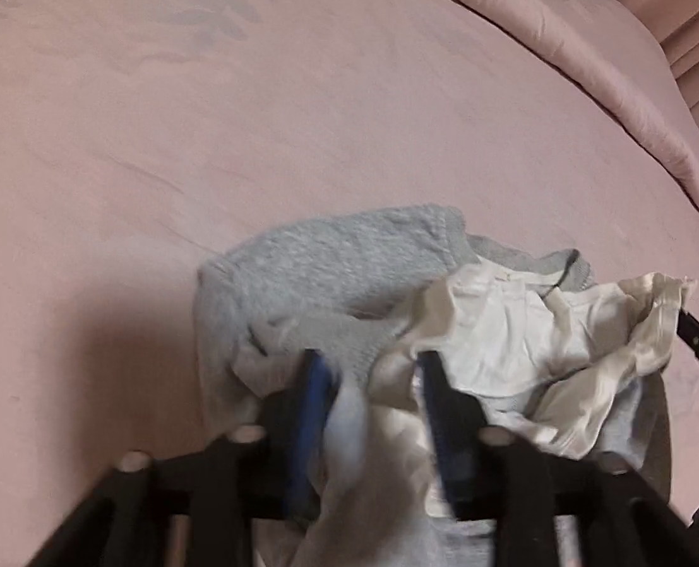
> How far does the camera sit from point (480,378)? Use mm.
201
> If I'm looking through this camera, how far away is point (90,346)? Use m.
0.154
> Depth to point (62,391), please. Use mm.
140
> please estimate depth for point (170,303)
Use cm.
17.7
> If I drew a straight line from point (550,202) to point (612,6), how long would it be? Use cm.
105.3
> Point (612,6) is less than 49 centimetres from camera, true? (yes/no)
No.
